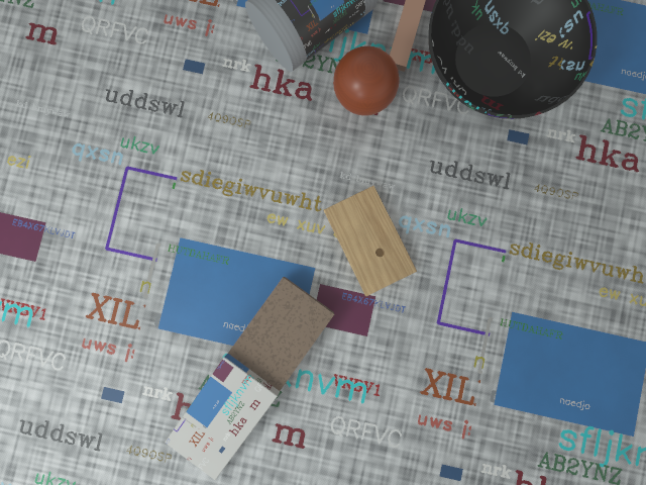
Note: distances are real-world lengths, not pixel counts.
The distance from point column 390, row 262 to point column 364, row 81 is 15.4 centimetres.
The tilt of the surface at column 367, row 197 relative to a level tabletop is 0°.
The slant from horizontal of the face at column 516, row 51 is 0°.
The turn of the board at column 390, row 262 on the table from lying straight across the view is 64°.
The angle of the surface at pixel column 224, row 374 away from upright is 76°.
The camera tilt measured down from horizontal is 86°.
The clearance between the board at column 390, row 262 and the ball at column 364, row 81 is 6.1 centimetres.
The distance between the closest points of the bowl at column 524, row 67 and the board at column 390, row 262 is 10.0 centimetres.
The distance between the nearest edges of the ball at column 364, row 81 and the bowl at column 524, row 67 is 2.9 centimetres.
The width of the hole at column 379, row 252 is 0.8 centimetres.
